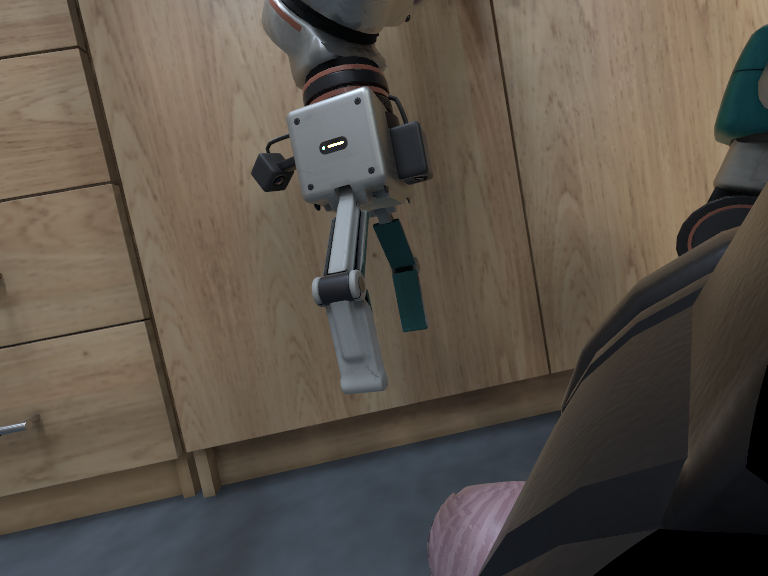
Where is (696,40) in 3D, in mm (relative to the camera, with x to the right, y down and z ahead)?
(464, -367, 557)

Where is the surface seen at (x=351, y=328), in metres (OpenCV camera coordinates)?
(-0.018, 0.022, 0.203)

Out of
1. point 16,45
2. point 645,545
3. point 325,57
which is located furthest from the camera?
point 16,45

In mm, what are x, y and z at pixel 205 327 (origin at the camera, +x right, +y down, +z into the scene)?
(-251, 56, 529)

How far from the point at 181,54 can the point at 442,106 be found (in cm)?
36.0

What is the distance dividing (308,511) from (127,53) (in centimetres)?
64.8

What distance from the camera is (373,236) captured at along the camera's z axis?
53.9 cm

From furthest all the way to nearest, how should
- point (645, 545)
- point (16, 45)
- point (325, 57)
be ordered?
point (16, 45) → point (325, 57) → point (645, 545)

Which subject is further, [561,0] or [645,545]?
[561,0]

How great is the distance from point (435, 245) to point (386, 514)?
0.355 meters

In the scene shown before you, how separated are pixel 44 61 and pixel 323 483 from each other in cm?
69.2

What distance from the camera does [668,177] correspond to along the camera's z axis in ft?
1.862

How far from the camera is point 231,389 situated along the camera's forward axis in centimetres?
53.7

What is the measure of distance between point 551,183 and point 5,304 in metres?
0.790

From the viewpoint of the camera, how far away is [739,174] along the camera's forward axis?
0.897ft

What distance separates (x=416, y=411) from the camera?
1.991ft

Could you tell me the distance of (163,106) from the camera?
506mm

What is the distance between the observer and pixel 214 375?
1.753 ft

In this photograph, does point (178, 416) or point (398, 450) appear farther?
point (398, 450)

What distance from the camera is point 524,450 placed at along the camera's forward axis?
0.530m

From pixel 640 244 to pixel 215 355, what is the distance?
2.133ft

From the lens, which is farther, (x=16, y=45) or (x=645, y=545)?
(x=16, y=45)

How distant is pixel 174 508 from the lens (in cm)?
55.2
